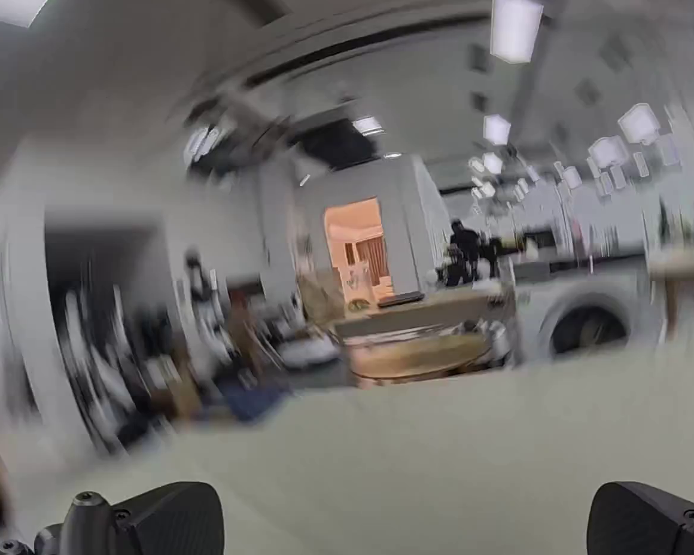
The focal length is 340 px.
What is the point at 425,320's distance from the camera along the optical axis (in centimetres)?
144.6

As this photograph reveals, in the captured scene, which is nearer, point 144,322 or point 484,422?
point 484,422

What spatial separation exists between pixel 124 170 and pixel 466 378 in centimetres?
522.0

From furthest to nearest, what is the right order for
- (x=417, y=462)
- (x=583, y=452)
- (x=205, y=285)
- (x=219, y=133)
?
1. (x=219, y=133)
2. (x=205, y=285)
3. (x=417, y=462)
4. (x=583, y=452)

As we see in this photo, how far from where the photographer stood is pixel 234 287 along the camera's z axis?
5296mm

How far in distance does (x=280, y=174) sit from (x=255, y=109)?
2092 mm

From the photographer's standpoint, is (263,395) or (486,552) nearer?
(486,552)

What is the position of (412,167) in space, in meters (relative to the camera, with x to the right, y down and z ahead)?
(1.194, -2.121, 6.258)

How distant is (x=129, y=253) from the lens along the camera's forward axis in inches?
188.22

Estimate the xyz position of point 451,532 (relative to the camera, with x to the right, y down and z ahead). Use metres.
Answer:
(0.110, 0.286, 0.296)

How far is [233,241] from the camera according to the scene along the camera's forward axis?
5.989 m

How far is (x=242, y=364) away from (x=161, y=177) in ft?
10.837

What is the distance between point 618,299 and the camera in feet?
3.372

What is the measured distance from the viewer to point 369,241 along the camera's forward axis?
666.6 centimetres

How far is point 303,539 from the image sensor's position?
34.5cm

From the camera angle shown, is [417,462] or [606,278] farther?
[606,278]

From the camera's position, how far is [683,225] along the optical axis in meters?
4.115

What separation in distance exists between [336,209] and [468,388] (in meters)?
6.224

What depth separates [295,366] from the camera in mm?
3892

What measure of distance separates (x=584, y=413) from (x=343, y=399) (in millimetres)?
620

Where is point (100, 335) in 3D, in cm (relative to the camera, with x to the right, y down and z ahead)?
(-208.8, 40.6, 238.7)

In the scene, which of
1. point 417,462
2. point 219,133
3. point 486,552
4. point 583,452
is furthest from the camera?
point 219,133

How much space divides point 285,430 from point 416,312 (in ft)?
2.814
